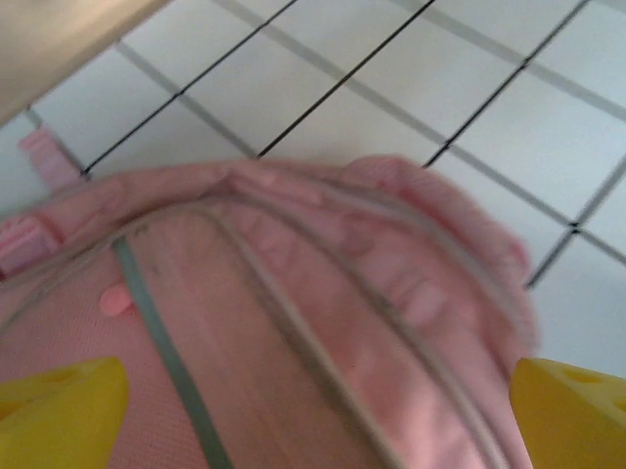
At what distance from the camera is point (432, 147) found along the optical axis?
28.3 centimetres

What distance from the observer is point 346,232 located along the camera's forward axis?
19.9 centimetres

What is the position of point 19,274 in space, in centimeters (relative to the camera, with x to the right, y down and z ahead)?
(-17.1, 2.2, 22.4)

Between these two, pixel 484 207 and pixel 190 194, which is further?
pixel 484 207

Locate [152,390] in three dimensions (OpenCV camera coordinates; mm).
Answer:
(-68, 65, 163)

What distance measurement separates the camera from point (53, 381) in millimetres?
73

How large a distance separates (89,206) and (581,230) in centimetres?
31.7

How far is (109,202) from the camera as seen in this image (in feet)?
0.779

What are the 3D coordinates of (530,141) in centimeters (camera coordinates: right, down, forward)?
(15.8, -6.9, 27.7)

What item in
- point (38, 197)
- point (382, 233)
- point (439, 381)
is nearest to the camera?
point (439, 381)

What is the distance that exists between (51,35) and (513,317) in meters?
0.420

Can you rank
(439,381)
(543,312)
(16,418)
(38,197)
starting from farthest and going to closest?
(38,197) > (543,312) > (439,381) > (16,418)

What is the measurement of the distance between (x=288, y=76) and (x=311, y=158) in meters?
0.085

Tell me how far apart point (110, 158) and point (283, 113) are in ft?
0.473

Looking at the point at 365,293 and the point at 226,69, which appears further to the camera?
the point at 226,69

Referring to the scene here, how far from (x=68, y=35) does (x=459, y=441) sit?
0.431 meters

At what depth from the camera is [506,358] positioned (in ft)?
0.544

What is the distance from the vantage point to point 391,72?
1.028 feet

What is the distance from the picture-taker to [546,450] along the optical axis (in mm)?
76

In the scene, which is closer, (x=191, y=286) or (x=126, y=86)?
(x=191, y=286)

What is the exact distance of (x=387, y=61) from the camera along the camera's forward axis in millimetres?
318

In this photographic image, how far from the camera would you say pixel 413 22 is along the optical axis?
0.332 meters

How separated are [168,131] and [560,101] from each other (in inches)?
12.00
